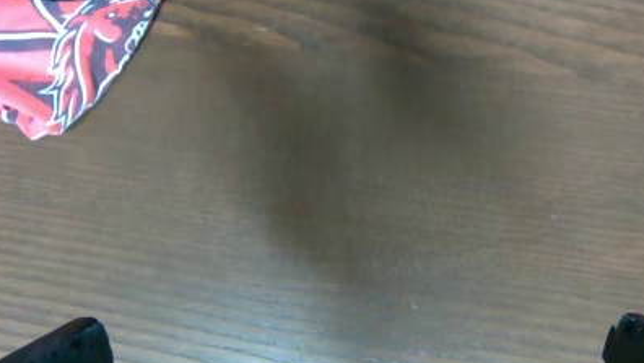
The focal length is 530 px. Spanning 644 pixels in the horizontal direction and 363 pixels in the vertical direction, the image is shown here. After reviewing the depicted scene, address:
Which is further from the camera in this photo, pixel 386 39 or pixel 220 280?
pixel 386 39

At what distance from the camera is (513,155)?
0.287 meters

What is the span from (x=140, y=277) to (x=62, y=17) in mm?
139

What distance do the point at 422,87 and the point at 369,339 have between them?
0.140m

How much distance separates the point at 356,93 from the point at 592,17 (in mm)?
151

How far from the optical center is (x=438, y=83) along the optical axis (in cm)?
29.7

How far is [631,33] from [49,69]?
0.328m

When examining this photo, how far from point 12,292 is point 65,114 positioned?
95mm

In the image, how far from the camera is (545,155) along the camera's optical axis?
11.28 inches

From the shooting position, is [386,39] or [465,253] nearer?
[465,253]

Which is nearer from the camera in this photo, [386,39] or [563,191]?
[563,191]

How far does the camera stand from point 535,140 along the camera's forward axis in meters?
0.288

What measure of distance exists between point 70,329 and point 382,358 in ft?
0.674

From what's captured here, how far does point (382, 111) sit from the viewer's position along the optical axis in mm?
295

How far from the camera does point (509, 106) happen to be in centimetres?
29.3

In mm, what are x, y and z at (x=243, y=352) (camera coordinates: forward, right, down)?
(273, -39, 86)

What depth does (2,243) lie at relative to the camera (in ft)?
0.944

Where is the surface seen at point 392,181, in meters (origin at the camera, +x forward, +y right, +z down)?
(0.287, 0.039, 0.000)

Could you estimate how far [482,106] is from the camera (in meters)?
0.293

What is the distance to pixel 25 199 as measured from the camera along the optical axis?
0.958 ft

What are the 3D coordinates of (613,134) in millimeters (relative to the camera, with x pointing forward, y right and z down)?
(287, 166, -27)
